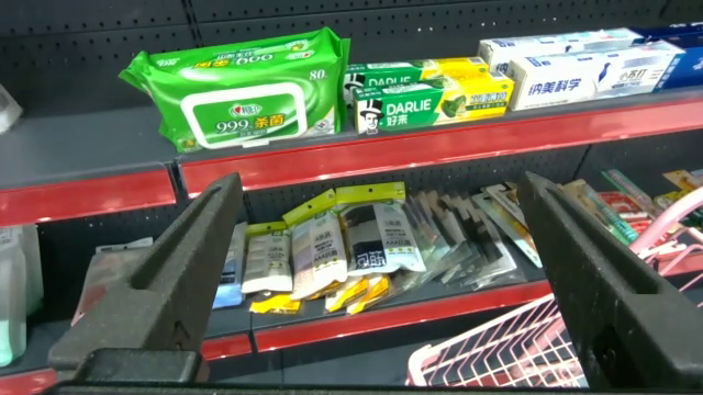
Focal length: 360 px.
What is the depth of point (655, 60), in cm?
48.5
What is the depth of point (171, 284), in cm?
8.4
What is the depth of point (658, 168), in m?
1.129
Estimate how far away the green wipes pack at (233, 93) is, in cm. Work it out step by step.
True span ≈ 18.6 cm
Opposite edges: (154, 104), (342, 79)
Span in pixels = √((342 - 154)² + (104 - 79)²) = 190 px
Distance from the camera = focal length · true span / span in pixels = 360 · 18.6 / 190 = 35.2 cm
